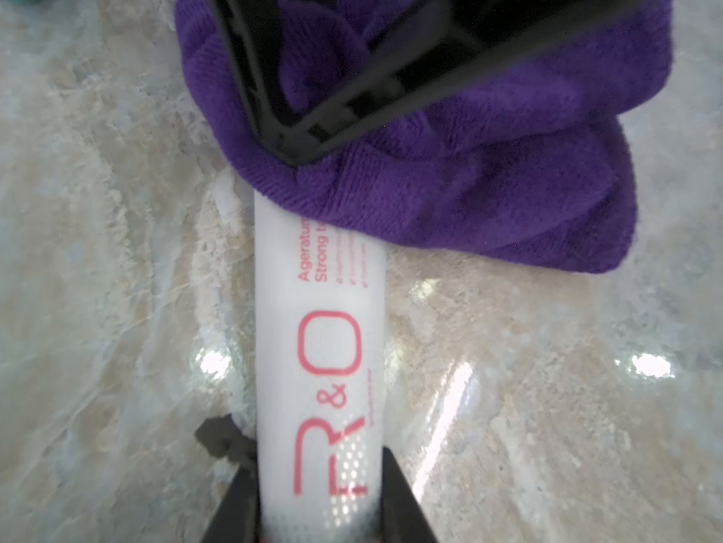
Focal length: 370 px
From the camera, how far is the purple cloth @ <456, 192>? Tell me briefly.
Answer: It's about 0.104 metres away.
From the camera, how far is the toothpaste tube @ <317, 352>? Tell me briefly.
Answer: It's about 0.082 metres away.
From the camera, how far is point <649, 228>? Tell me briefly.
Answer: It's about 0.149 metres away.
